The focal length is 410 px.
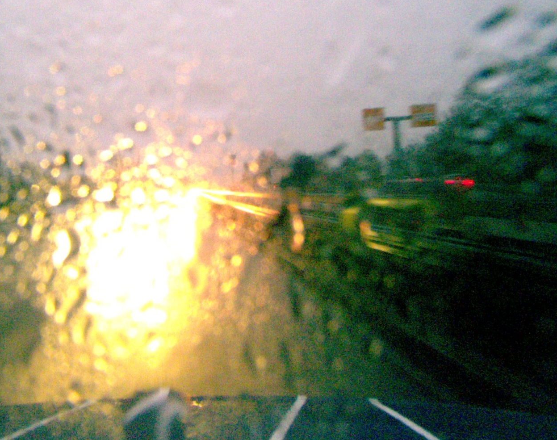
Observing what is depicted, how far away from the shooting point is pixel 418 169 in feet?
132

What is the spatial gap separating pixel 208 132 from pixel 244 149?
2352mm

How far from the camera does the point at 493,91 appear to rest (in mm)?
54324

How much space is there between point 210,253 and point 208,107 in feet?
50.8

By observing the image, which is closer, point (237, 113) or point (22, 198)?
point (237, 113)

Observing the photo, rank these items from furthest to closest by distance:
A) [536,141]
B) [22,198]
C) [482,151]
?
[22,198] > [482,151] > [536,141]

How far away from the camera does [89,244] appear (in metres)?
12.0

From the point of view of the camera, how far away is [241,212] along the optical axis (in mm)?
22356

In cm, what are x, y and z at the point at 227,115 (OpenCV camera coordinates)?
(-310, -622, 2390)

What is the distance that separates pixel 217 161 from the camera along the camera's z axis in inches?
958

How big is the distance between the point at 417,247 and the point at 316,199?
4.05 meters

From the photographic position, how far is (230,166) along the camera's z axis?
2450cm

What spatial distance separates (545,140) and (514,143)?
508cm

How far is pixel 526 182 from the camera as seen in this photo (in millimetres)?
40655

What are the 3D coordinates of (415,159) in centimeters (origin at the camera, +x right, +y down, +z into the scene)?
(1123, -543, 4007)

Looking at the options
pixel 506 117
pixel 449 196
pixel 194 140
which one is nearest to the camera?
pixel 449 196

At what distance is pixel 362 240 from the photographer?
7.37m

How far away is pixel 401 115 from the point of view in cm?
3782

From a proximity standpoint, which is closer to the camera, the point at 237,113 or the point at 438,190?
the point at 438,190

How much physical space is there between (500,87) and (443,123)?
19858 millimetres

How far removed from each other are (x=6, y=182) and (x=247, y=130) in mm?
46176

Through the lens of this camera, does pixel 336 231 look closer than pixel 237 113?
Yes

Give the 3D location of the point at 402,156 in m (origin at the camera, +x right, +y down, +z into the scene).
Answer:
(9.72, -5.52, 38.20)
